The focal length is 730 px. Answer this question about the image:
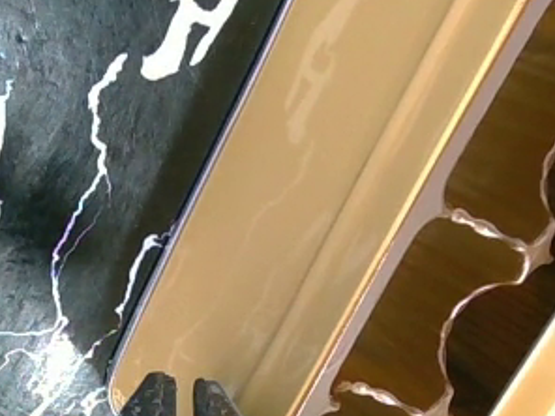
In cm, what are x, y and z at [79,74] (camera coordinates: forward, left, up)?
(14.7, 4.0, 2.7)

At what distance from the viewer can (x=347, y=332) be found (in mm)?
142

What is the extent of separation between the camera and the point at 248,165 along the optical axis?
16.2 centimetres

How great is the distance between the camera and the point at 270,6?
0.167m

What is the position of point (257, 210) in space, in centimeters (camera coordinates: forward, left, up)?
(15.7, 0.4, -0.1)

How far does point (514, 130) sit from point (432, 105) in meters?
0.017

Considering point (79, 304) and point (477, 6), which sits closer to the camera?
point (477, 6)

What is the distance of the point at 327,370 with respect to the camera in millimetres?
142

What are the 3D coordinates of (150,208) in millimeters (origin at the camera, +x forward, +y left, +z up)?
(170, 30, 0)

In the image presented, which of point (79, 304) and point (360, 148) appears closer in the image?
point (360, 148)

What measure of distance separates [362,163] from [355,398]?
4.7 centimetres

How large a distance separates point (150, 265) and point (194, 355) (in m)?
0.028

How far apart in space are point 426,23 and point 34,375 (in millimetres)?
116

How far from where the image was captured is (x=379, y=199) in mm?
141

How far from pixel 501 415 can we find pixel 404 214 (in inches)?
2.00

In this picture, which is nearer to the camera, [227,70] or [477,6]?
[477,6]

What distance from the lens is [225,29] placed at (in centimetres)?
16.3

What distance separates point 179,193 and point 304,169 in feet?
0.116

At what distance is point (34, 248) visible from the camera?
0.156 meters

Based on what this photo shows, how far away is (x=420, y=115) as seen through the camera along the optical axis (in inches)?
5.49

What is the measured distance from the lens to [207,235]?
16.5 cm
